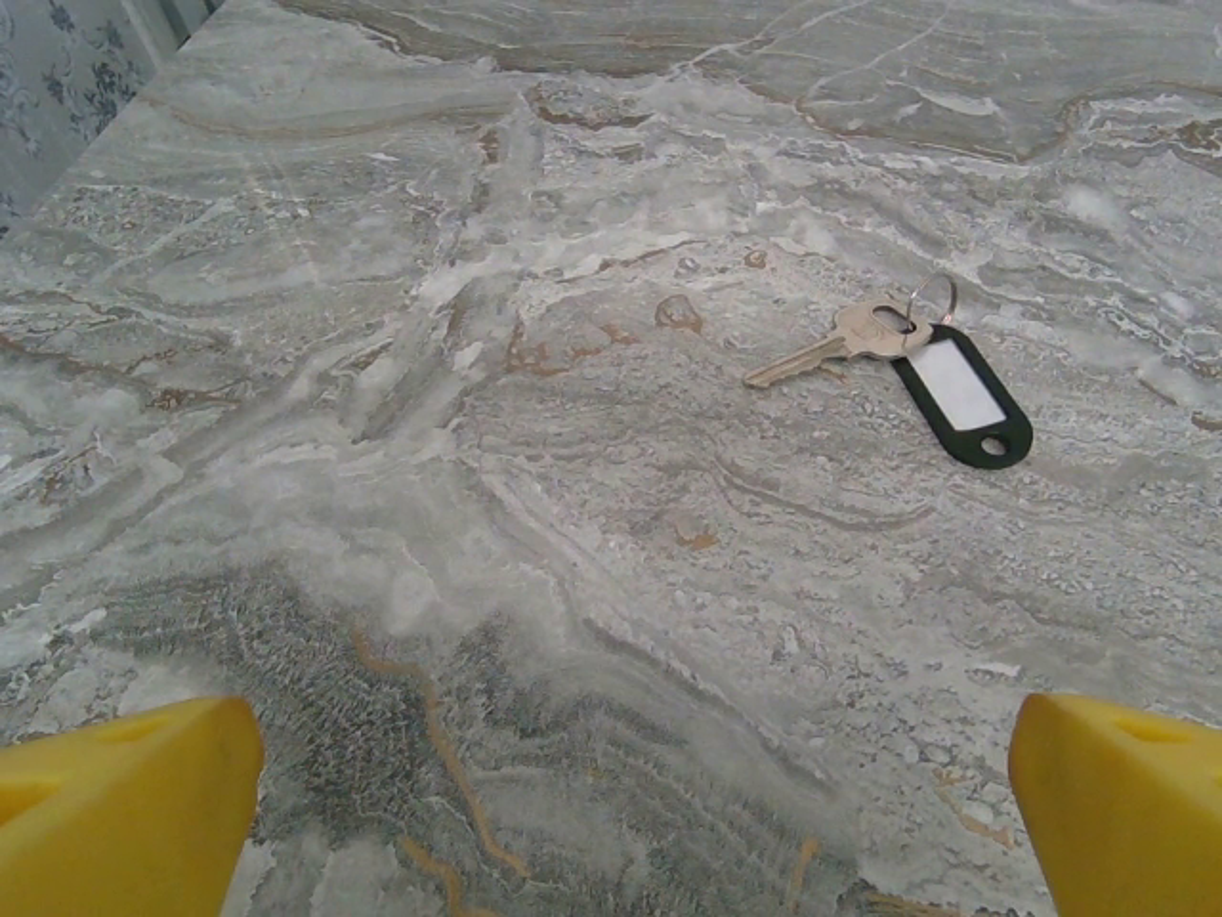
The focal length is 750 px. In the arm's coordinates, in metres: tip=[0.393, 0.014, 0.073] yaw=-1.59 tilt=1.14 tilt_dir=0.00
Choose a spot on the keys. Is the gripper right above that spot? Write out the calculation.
Keys: at (825, 352)
Going straight down, the gripper lands at: (641, 845)
Error right in the picture ≈ 0.052 m
Error up in the picture ≈ 0.122 m
Picture right, in the arm's axes = (cos(yaw), sin(yaw)) = (cos(-1.59), sin(-1.59)) = (-0.019, -1.000)
Picture up, in the arm's axes = (-sin(yaw), cos(yaw)) = (1.000, -0.019)
Move = error right × picture right + error up × picture up = 0.052 × (-0.019, -1.000) + 0.122 × (1.000, -0.019) = (0.121, -0.054) m
Goal = tip + move = (0.393, 0.014) + (0.121, -0.054) = (0.514, -0.040) m
Length of the move = √(0.121² + (-0.054)²) = 0.133 m
Lined up (within 0.02 m)? 0.133 ≥ 0.02, so no
